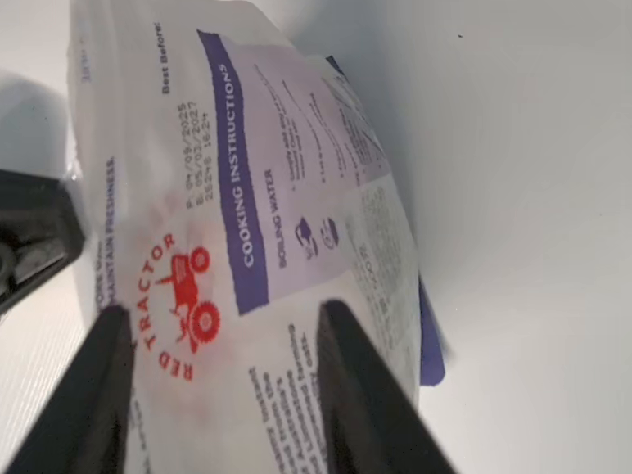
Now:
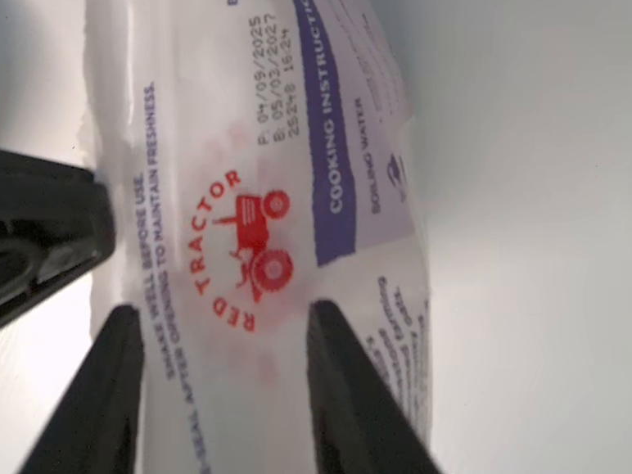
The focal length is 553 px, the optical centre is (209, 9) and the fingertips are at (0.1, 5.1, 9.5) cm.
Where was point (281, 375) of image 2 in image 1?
[214, 419]
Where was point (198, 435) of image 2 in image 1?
out of view
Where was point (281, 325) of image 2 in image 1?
[213, 373]
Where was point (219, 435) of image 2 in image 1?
out of view
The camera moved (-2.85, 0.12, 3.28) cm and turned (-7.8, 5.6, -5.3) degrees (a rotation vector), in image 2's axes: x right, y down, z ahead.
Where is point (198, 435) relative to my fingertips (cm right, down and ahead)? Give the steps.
In image 1: out of view, so can't triangulate
Estimated depth: about 9.1 cm
Right of the camera: about -0.2 cm
Down from the camera: about 6.6 cm
Offset = (right, down, depth) - fingertips = (-0.2, 6.6, 9.1) - (0.1, 5.1, 9.5) = (-0.3, 1.5, -0.4) cm
Between the fingers? maybe
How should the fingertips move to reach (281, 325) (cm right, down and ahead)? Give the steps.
In image 1: (213, 373)
Lens distortion: small
With the camera's turn undone = (213, 373) rotated by (7.8, -5.6, 5.3) degrees = (132, 272)
Disparity in x = 132 - 281 = -149 px
Pixels from centre = 132 - 209 = -77 px
Depth = (focal length * move right - pixels from centre * move ahead) / disparity = (553 * (-2.85) - (-77) * 3.28) / (-149) = (-1576.05 - (-252.56)) / (-149) = -1323.49 / (-149) = 8.9 cm
Right of the camera: about 1.2 cm
Down from the camera: about 4.8 cm
Offset = (right, down, depth) - fingertips = (1.2, 4.8, 8.9) - (0.1, 5.1, 9.5) = (1.1, -0.3, -0.6) cm
Between the fingers? yes
